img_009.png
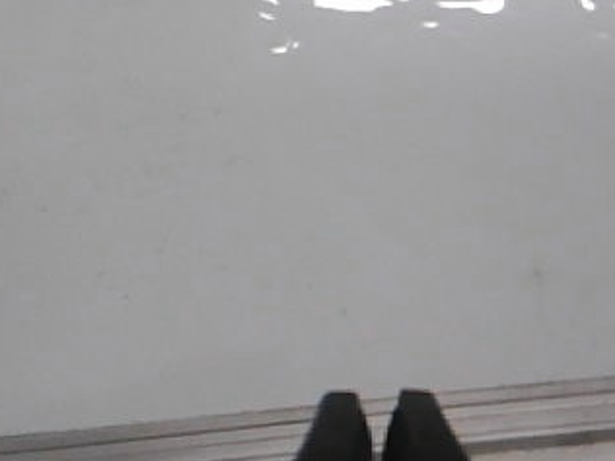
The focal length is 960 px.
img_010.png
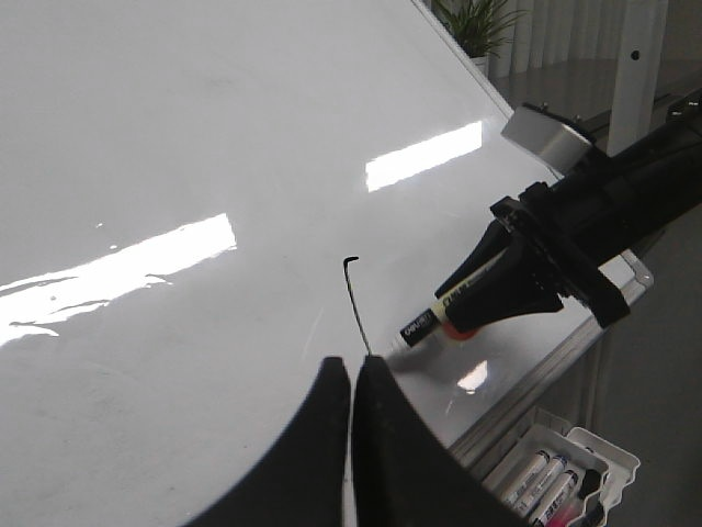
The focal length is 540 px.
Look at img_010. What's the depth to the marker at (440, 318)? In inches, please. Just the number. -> 14.6
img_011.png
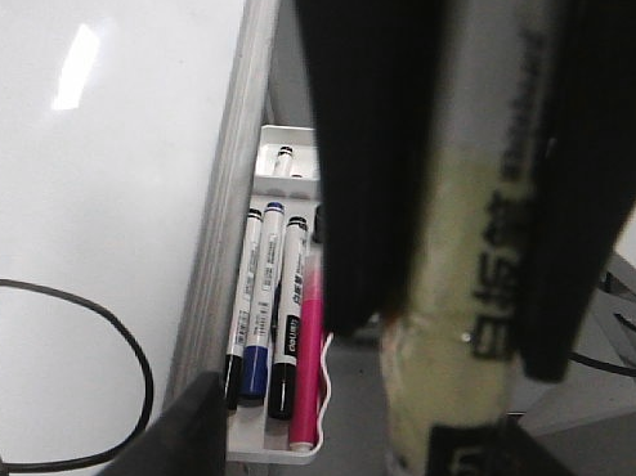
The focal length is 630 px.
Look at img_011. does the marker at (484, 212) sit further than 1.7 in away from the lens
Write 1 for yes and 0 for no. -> 1
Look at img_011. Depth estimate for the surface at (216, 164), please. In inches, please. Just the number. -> 11.0
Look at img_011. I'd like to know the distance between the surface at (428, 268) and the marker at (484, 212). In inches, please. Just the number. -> 0.4
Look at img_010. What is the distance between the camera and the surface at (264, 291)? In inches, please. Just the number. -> 14.2
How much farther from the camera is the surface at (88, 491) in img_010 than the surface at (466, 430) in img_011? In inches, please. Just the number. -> 7.0
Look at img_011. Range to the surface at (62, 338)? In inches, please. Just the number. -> 7.8
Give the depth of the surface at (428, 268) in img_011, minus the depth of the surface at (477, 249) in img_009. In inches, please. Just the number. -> -3.5
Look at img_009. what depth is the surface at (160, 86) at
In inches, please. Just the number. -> 6.7
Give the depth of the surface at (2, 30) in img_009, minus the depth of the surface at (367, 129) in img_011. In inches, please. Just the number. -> 3.8
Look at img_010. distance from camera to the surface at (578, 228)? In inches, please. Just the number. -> 12.4
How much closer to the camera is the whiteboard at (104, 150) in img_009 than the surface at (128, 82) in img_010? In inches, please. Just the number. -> 9.2
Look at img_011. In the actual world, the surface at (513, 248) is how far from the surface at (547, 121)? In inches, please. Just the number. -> 0.6
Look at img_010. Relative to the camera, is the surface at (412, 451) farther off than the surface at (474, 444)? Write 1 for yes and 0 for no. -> 0
